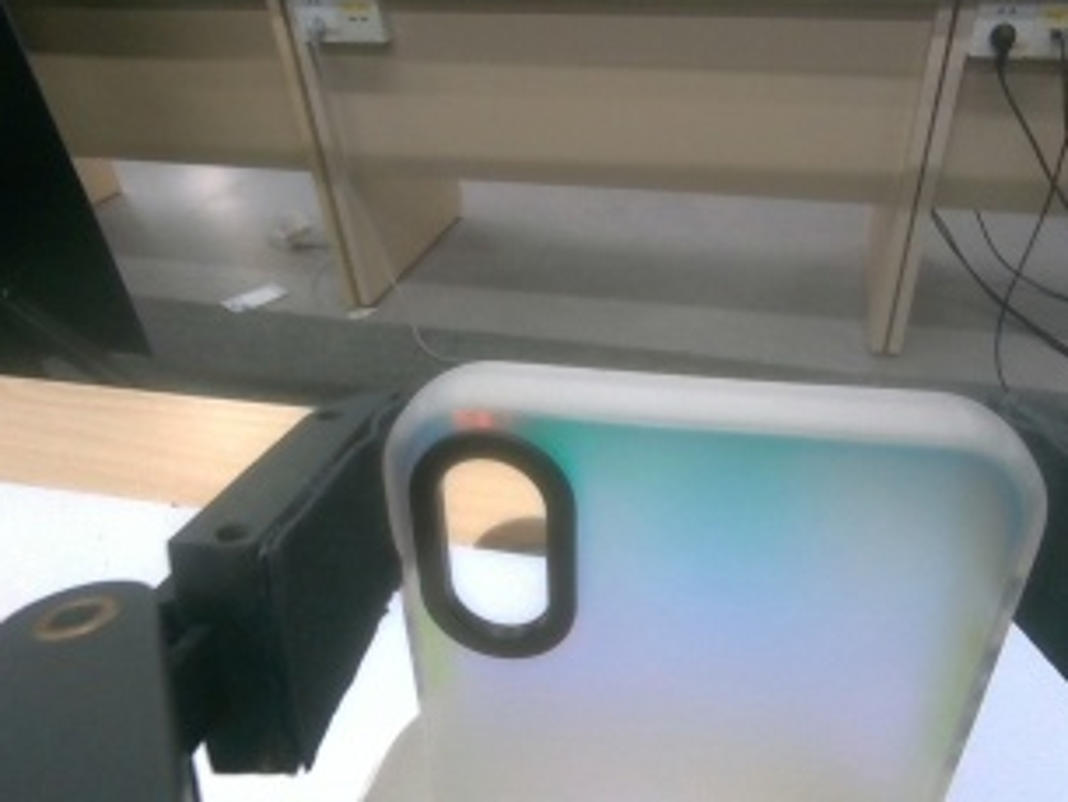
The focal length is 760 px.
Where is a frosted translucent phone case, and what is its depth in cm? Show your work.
Pixel: (807, 520)
Edges: (407, 583), (1020, 583)
Apparent span = 1020 - 407 = 613 px
True span ~ 6.7 cm
Distance = focal length * true span / apparent span = 760 * 6.7 / 613 = 8.3 cm
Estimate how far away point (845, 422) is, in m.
0.075
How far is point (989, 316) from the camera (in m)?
1.732
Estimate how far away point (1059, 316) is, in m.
1.745
